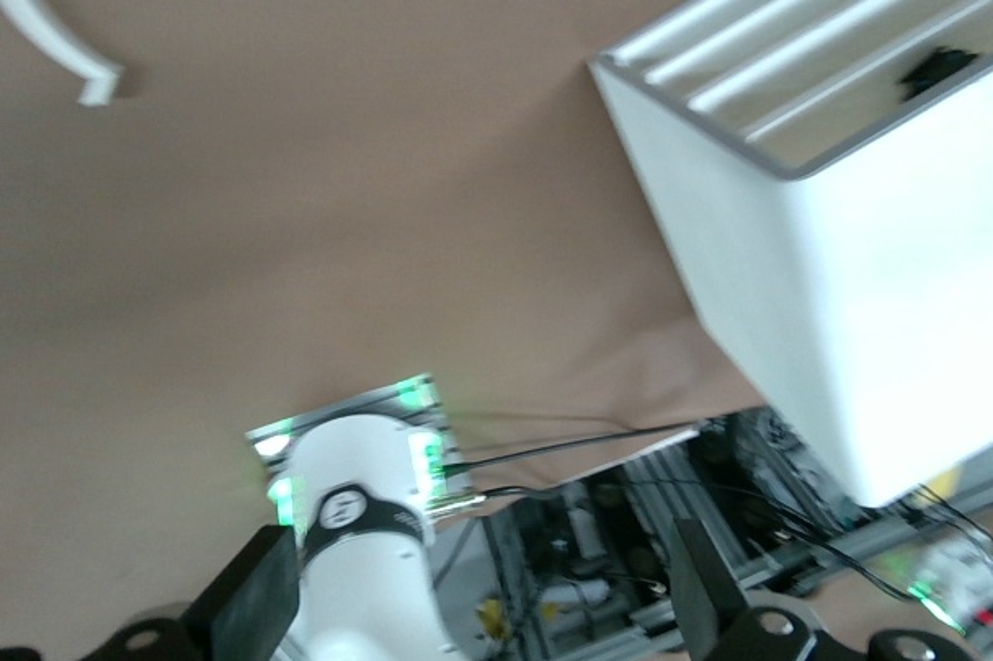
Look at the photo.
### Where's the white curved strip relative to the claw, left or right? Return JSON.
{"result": "left"}

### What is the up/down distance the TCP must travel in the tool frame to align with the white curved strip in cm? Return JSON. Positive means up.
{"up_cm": 19.4}

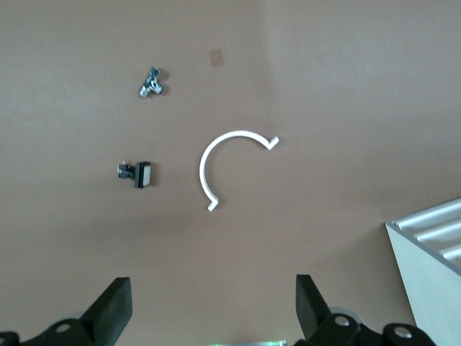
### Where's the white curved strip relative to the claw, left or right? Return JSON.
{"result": "right"}

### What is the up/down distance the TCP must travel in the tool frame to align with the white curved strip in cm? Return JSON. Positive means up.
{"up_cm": 9.0}

